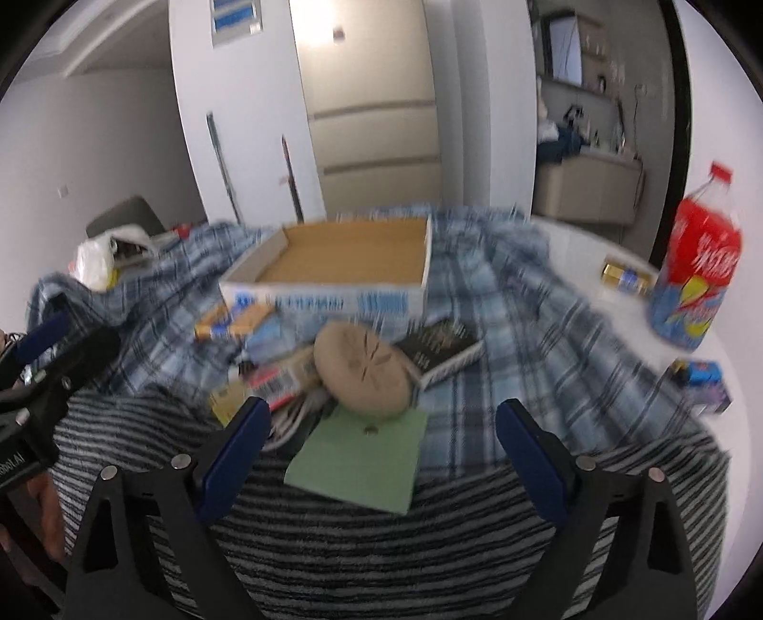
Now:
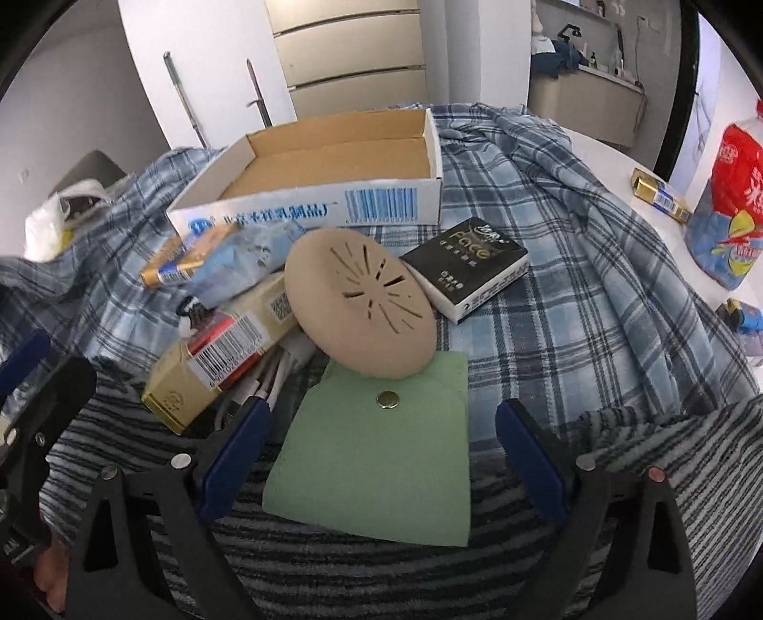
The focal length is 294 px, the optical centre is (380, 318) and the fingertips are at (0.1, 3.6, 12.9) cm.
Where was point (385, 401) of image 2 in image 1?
[368, 433]
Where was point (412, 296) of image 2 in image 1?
[393, 371]
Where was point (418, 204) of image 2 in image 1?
[409, 304]
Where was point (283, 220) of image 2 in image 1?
[311, 307]
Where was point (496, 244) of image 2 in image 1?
[456, 339]
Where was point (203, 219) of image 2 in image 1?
[248, 295]
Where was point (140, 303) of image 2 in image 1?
[190, 350]
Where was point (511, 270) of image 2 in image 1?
[467, 354]
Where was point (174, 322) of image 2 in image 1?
[221, 369]
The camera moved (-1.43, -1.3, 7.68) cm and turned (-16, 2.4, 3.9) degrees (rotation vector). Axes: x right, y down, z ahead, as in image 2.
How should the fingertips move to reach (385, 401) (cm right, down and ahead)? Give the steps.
Same point in image 1: (368, 433)
Lens distortion: too large to triangulate
Depth: about 11.7 cm
Right of the camera = (x - centre x) * depth / focal length = (385 - 380) * 11.7 / 294 = 0.2 cm
Down from the camera = (y - centre y) * depth / focal length = (401 - 318) * 11.7 / 294 = 3.3 cm
Offset = (right, down, depth) - fingertips = (0.2, 3.3, 11.7) - (0.1, 3.6, 12.9) = (0.1, -0.3, -1.2) cm
Between the fingers? yes
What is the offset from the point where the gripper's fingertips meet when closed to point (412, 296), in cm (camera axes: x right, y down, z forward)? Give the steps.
Same point in image 1: (393, 371)
Lens distortion: small
With the camera's turn undone = (393, 371) rotated by (16, -2.4, -3.9) degrees = (381, 288)
Disparity in x = 381 - 412 = -31 px
Pixels from centre = 381 - 380 = 1 px
Depth = (focal length * move right - pixels from centre * move ahead) / disparity = (294 * (-1.43) - 1 * 7.68) / (-31) = (-420.42 - 7.68) / (-31) = -428.1 / (-31) = 13.8 cm
Right of the camera = (x - centre x) * depth / focal length = (412 - 380) * 13.8 / 294 = 1.5 cm
Down from the camera = (y - centre y) * depth / focal length = (296 - 318) * 13.8 / 294 = -1.0 cm
Offset = (right, down, depth) - fingertips = (1.5, -1.0, 13.8) - (0.1, 3.6, 12.9) = (1.4, -4.6, 0.9) cm
Between the fingers? no
